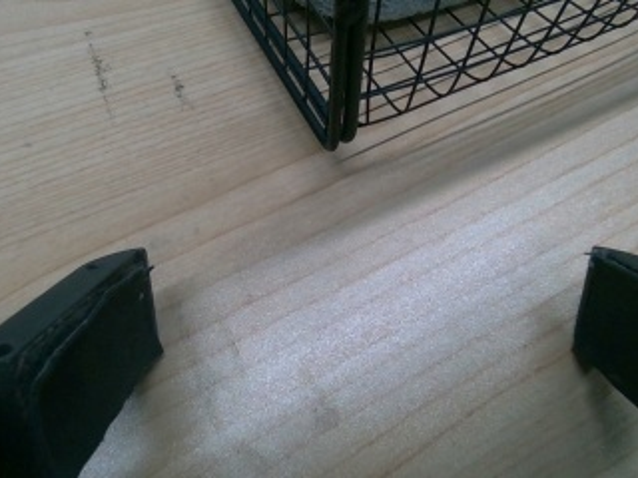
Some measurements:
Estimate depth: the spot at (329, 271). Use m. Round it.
0.10 metres
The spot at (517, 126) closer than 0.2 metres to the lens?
Yes
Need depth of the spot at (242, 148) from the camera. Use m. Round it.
0.12 metres
